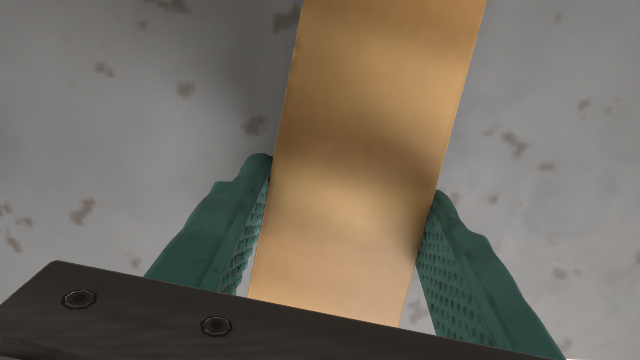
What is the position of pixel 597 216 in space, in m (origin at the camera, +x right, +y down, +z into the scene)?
(0.144, 0.019, 0.230)

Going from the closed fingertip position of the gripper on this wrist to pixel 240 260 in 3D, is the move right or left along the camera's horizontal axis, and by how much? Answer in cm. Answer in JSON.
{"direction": "left", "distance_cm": 3.2}

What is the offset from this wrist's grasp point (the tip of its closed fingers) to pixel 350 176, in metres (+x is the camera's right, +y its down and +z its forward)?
(0.001, -0.009, -0.026)

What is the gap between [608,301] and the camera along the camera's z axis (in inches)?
9.74

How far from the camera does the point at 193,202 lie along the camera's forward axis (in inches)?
9.34

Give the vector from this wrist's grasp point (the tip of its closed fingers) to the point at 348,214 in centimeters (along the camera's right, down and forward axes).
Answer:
(0.1, 0.5, -2.3)

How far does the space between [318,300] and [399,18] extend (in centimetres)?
10.6

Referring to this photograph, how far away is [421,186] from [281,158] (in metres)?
0.051

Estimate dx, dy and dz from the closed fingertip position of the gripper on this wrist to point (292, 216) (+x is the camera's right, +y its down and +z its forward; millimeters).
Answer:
(-20, 6, -22)

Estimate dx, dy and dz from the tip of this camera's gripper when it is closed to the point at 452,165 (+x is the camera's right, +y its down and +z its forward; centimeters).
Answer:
(5.7, -1.5, 3.9)

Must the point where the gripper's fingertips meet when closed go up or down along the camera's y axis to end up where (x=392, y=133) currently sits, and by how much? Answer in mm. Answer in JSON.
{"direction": "up", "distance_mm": 24}

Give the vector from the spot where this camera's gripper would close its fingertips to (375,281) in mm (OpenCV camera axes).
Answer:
(11, 31, -18)

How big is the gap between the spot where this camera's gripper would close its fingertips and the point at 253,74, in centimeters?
7.6

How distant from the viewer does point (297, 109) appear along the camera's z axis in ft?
0.508

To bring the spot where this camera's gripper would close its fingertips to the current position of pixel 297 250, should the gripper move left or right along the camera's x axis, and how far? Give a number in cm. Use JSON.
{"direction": "left", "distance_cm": 1.8}

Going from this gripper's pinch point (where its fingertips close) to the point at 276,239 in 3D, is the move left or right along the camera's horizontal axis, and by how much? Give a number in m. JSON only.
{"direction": "left", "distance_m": 0.026}

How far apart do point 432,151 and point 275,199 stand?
5.9cm

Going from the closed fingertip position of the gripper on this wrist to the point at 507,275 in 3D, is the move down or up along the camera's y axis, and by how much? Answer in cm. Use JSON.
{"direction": "down", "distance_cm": 1.9}

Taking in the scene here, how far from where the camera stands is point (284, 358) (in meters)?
0.063

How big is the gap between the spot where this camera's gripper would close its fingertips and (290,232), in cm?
3.2
